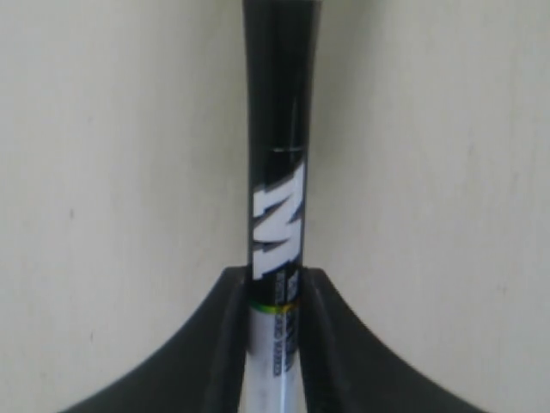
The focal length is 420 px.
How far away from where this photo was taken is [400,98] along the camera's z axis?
0.14m

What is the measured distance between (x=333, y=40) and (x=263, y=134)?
0.215 ft

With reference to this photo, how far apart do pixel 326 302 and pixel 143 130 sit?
0.09 meters

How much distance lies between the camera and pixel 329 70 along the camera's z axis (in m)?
0.14

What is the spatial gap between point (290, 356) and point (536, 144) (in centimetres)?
11.1

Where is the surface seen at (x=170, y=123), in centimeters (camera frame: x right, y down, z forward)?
(-3.4, -2.1, 14.1)

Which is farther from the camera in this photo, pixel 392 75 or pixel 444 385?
pixel 444 385

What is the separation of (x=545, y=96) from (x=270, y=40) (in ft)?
0.34

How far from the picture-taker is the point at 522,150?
13.7 centimetres

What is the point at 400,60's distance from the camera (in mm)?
133

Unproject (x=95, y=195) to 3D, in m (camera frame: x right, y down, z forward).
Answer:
(-0.062, 0.003, 0.148)

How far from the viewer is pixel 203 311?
0.09m

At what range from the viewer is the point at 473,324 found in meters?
0.15

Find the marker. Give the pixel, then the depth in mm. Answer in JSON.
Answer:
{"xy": [277, 172], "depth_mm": 84}

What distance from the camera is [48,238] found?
6.00 inches

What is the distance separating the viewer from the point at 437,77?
134 millimetres

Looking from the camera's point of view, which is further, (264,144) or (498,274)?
(498,274)

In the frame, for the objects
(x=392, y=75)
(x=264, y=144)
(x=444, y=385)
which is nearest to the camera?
(x=264, y=144)
